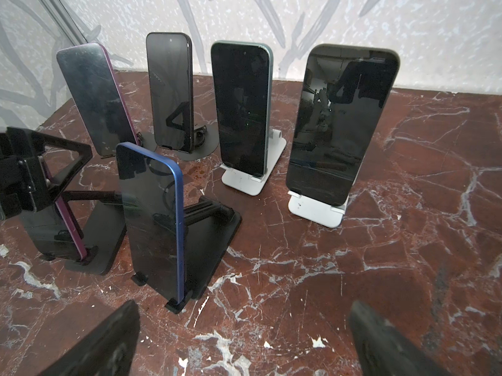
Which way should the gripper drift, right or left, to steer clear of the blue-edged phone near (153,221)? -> right
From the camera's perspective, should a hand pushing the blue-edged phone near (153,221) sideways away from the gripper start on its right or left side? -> right
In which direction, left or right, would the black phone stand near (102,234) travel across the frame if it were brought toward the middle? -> right
